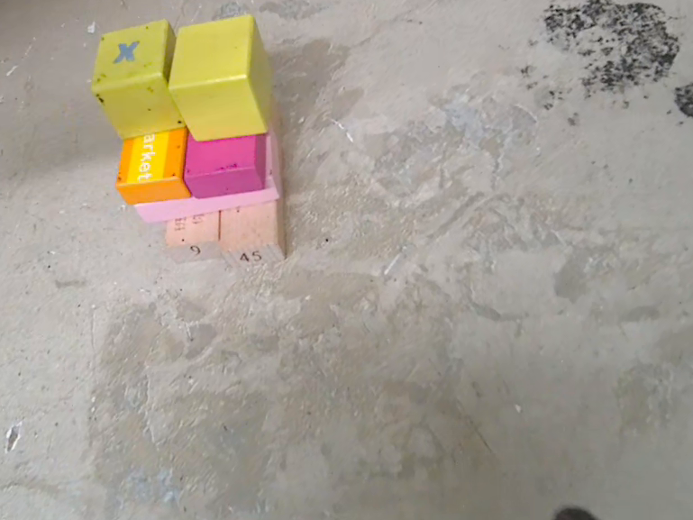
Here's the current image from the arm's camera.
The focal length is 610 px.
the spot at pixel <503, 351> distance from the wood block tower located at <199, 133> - 13 cm
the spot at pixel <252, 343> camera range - 24 cm
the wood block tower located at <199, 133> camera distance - 22 cm
